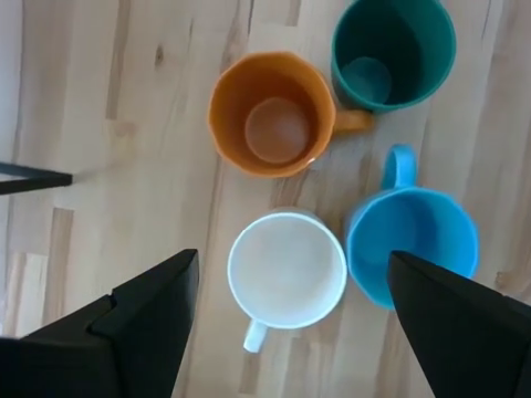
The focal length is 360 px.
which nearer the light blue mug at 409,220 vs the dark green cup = dark green cup
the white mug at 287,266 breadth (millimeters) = 87
